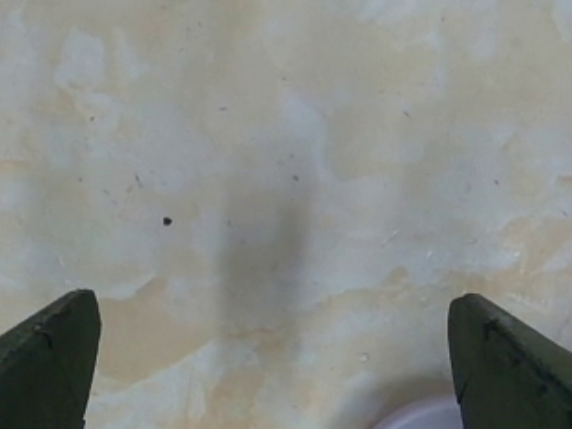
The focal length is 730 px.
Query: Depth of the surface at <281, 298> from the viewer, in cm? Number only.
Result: 21.4
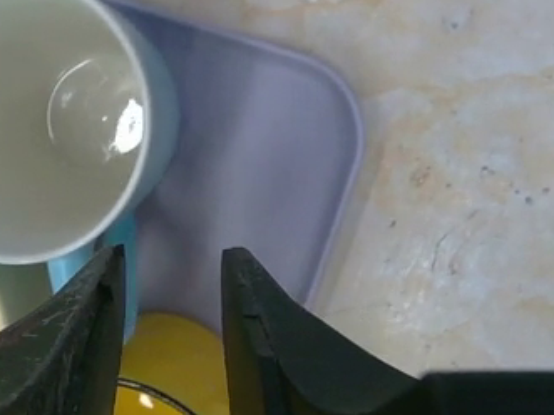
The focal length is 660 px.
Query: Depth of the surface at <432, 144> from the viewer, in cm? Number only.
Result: 27.7
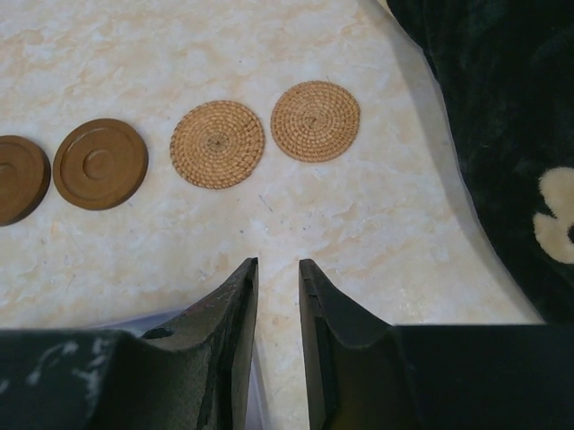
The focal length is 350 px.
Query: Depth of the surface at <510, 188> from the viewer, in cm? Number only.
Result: 28.0
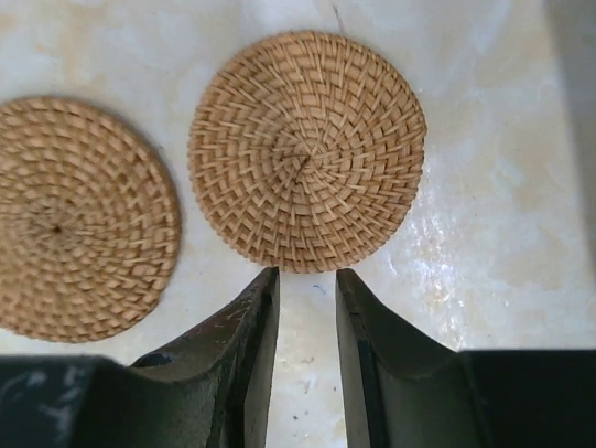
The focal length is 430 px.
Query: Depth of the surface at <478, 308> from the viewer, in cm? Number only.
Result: 19.3
